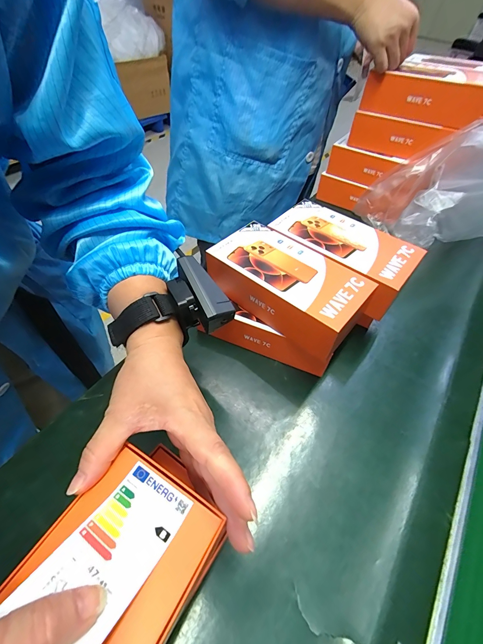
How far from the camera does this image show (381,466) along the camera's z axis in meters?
0.308

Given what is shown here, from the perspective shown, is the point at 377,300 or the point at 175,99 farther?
the point at 175,99

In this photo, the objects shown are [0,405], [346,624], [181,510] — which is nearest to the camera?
[181,510]

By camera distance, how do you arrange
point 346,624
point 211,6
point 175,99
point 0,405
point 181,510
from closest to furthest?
point 181,510 < point 346,624 < point 0,405 < point 211,6 < point 175,99

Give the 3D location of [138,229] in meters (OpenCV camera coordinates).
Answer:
(-0.090, -0.081, 0.256)

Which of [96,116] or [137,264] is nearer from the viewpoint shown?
[96,116]

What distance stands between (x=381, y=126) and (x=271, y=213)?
256 mm

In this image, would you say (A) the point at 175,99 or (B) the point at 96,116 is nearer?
(B) the point at 96,116

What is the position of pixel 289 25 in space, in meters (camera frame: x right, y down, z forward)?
(0.077, -0.477, 0.469)

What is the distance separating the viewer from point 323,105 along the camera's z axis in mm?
583

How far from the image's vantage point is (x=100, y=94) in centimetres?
20.0

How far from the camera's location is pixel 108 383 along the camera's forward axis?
14.08 inches

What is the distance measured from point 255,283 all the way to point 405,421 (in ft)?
0.784

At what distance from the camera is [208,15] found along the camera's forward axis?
480mm

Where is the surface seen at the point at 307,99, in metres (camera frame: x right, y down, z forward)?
(0.125, -0.422, 0.553)

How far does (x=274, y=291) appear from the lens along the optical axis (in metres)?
0.309

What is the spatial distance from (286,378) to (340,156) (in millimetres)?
462

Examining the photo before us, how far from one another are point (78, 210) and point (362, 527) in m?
0.384

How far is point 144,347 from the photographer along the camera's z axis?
228 millimetres

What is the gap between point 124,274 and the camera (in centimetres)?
24.9

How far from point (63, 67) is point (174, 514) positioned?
0.282m

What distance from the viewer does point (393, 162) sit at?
20.82 inches
